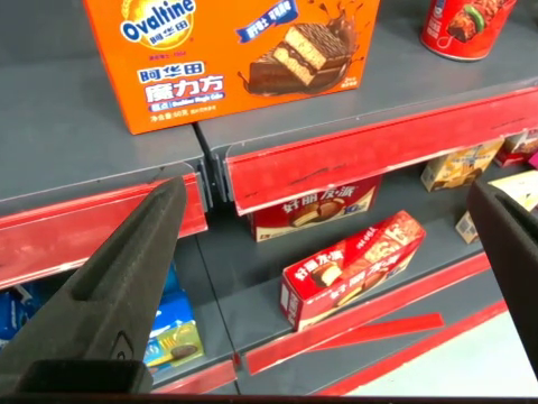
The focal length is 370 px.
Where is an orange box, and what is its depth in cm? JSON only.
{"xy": [209, 60], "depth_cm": 22.6}
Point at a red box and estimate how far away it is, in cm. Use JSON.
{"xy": [325, 281], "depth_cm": 52.8}
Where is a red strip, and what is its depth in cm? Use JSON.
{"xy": [390, 326], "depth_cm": 92.9}
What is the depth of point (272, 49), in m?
0.24
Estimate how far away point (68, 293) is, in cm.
7.7
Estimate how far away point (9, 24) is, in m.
0.31
